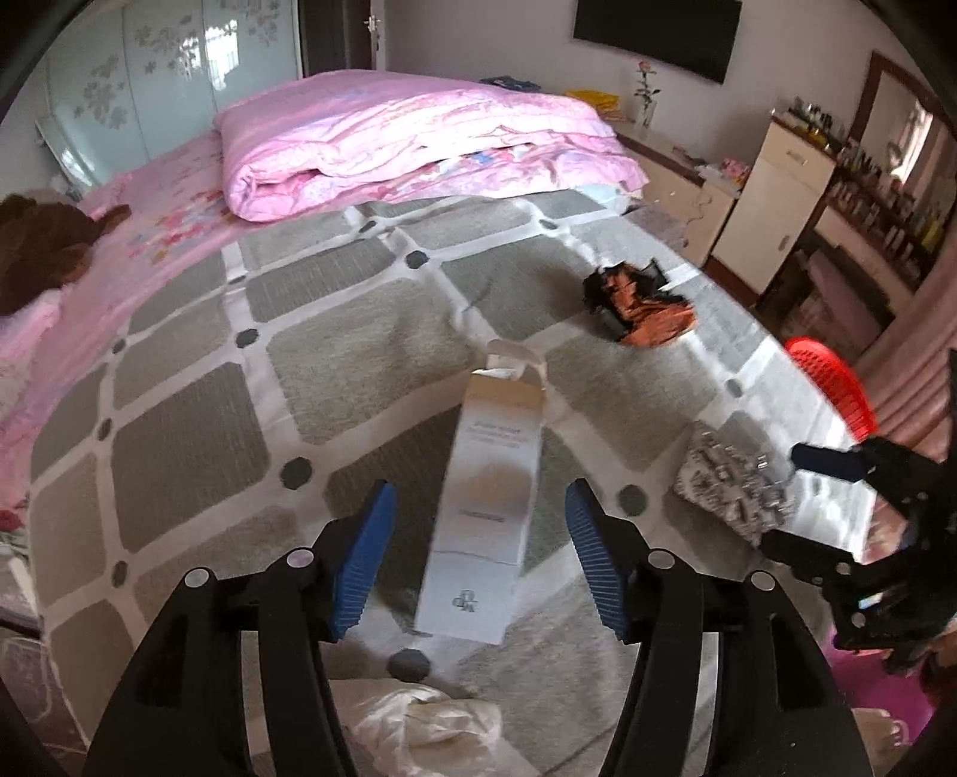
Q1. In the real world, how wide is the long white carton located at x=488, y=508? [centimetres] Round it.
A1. 3

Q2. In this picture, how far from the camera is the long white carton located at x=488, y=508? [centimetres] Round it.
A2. 13

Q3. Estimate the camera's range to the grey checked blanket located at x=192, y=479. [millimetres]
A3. 145

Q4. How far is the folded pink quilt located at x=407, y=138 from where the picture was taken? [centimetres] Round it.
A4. 58

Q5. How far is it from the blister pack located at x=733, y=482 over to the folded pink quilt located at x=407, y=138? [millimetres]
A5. 748

